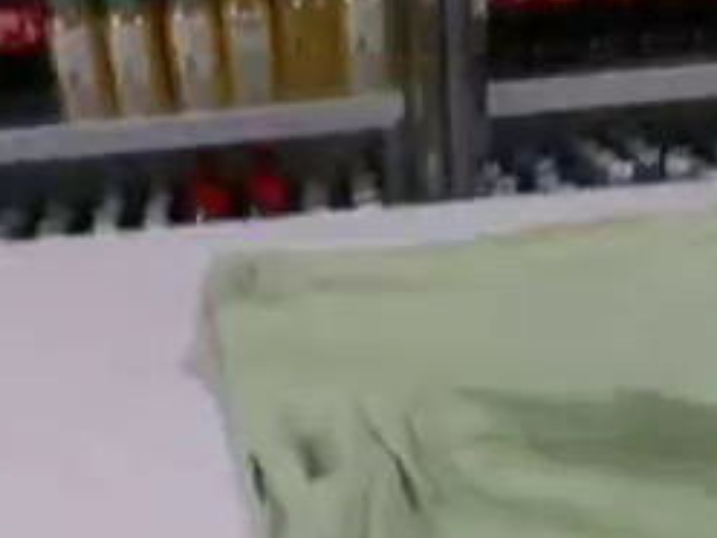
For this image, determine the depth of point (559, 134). approximately 1.52 meters
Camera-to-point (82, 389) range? approximately 0.37 meters
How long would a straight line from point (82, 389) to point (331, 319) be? approximately 0.11 meters
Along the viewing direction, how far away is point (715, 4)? approximately 1.33 meters
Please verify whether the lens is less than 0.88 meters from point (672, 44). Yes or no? no
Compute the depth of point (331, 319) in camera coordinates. approximately 0.42 meters
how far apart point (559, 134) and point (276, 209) approximately 0.49 meters
